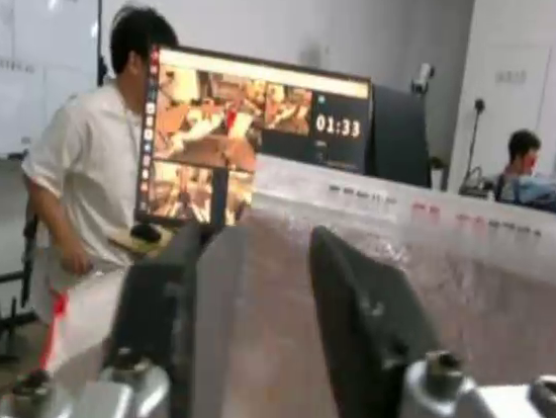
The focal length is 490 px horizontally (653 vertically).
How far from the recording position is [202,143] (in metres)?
1.280

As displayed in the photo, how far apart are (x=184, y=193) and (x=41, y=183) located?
661 millimetres

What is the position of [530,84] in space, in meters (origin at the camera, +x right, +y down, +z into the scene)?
(2.219, -0.817, 4.761)

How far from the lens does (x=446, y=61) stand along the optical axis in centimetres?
550.6

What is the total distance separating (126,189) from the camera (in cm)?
169.9

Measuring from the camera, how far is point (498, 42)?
487.6 centimetres

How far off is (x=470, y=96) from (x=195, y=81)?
4.261 meters

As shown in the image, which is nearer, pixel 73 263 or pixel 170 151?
pixel 170 151

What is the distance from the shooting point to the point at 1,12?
2405mm

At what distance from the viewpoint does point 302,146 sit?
136.7 cm

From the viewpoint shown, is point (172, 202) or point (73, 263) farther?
point (73, 263)

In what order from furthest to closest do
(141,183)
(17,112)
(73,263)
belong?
(17,112)
(73,263)
(141,183)

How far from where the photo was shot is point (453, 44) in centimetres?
545.9

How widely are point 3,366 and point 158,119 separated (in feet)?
5.779

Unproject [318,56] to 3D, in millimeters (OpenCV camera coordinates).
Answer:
(352, -1032, 4644)

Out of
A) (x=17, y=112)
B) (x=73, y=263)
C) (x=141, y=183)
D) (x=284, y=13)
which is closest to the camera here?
(x=141, y=183)

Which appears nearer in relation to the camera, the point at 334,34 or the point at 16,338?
the point at 16,338

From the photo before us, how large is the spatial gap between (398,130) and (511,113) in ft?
11.374

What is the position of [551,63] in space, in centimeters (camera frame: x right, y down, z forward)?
(234.7, -93.3, 467.4)

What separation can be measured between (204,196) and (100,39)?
198.2 cm

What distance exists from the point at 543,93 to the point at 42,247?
4455 mm

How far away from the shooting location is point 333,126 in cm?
140.1

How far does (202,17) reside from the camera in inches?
139.00
